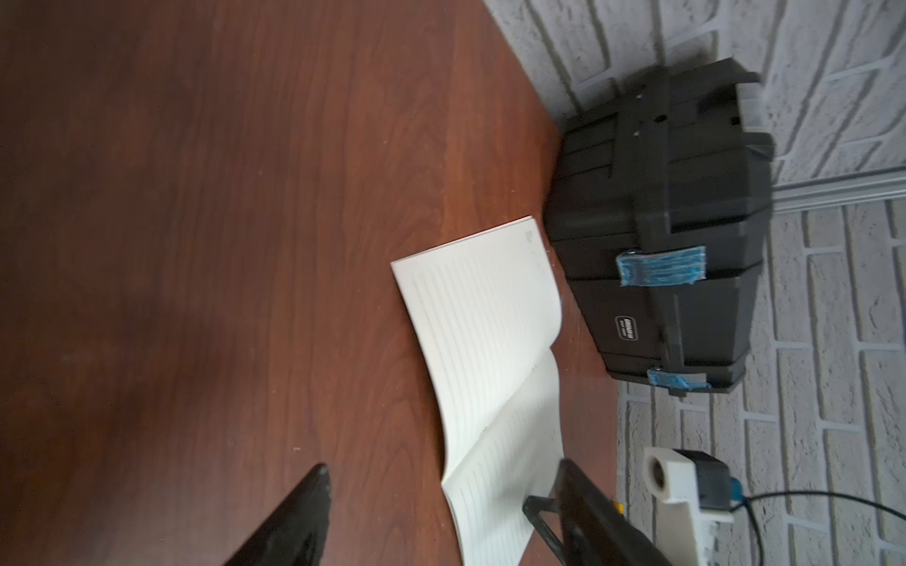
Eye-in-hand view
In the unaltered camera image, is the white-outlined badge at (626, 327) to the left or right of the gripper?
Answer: right
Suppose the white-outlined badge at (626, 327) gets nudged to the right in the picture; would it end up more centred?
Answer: no
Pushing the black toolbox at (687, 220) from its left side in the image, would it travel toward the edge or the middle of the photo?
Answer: the edge
